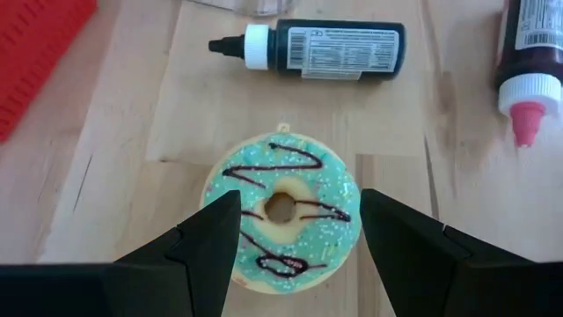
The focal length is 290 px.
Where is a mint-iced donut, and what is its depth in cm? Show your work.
Position in the image: (292, 252)
Edges: (255, 137), (316, 283)
Size in the image = sqrt((316 - 255)^2 + (283 - 137)^2) = 158 px
Actual size ≈ 7.4 cm
Depth = focal length * actual size / size in the image = 290 * 7.4 / 158 = 13.6 cm
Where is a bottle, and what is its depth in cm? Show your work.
Position in the image: (313, 48)
Edges: (208, 45), (404, 52)
Size in the image = sqrt((404 - 208)^2 + (52 - 45)^2) = 196 px
Actual size ≈ 12.0 cm
Depth = focal length * actual size / size in the image = 290 * 12.0 / 196 = 17.8 cm
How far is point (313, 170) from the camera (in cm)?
13.9
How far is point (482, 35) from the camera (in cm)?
20.3
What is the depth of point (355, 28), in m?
0.166
